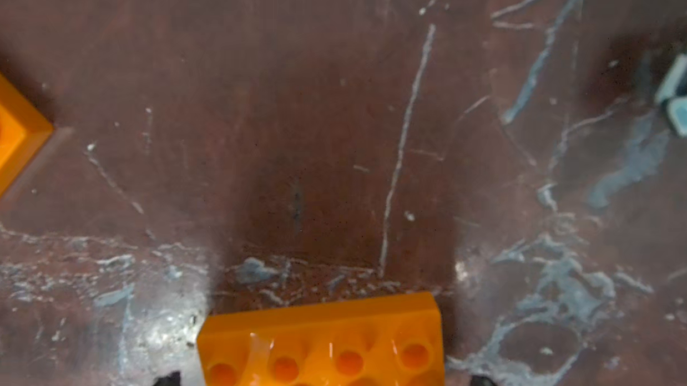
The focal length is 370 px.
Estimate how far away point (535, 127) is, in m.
0.092
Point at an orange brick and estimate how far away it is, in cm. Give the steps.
Pixel: (328, 366)
Edges: (206, 384), (443, 359)
Size in pixels = √((443 - 206)² + (384 - 359)²) = 238 px
Actual size ≈ 6.0 cm
Depth = focal length × actual size / size in pixels = 370 × 6.0 / 238 = 9.3 cm
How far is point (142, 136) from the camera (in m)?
0.096
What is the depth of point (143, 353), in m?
0.112
